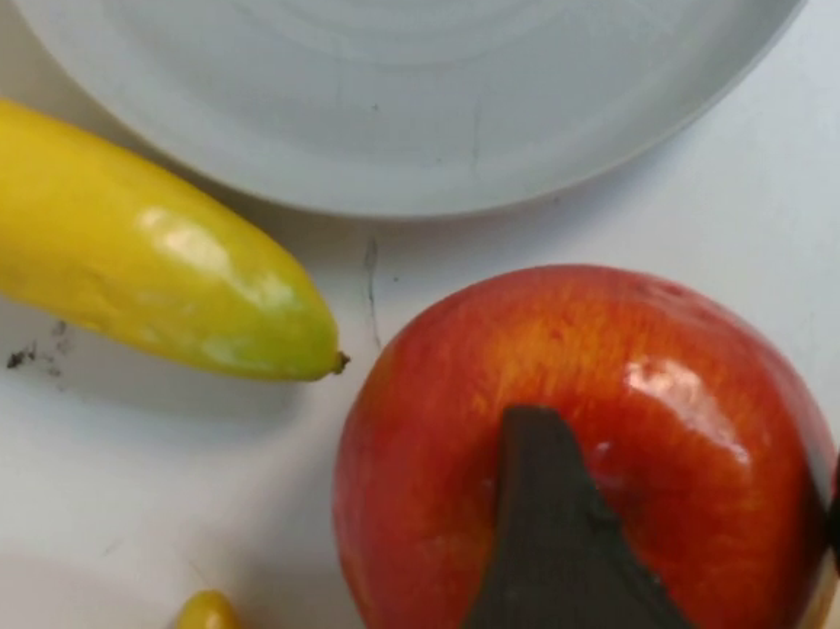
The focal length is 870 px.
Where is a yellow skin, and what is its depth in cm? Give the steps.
Location: (34, 208)
Opposite edges: (84, 325), (149, 164)
Size in the image = sqrt((149 - 84)^2 + (325 - 164)^2) = 174 px
Physical size: about 3.4 cm
Depth = focal length * physical size / size in the image = 870 * 3.4 / 174 = 17.0 cm
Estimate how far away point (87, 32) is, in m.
0.194
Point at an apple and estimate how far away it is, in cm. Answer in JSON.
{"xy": [705, 440], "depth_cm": 11.4}
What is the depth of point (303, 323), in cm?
17.2
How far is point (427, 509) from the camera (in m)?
0.121
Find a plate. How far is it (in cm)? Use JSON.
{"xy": [401, 76], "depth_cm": 19.4}
